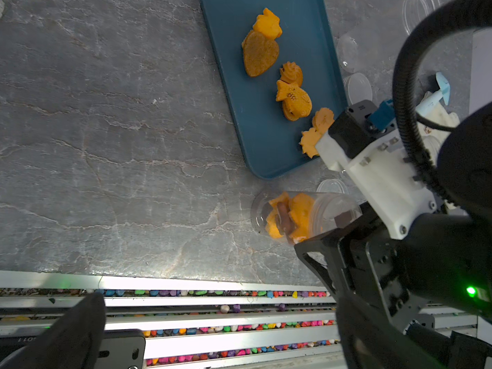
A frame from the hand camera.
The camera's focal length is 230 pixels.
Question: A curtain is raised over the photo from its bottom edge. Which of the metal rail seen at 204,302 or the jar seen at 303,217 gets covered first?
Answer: the metal rail

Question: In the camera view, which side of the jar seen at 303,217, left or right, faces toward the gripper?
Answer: left

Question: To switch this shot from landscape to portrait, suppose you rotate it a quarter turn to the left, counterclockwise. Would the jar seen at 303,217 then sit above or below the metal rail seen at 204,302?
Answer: above

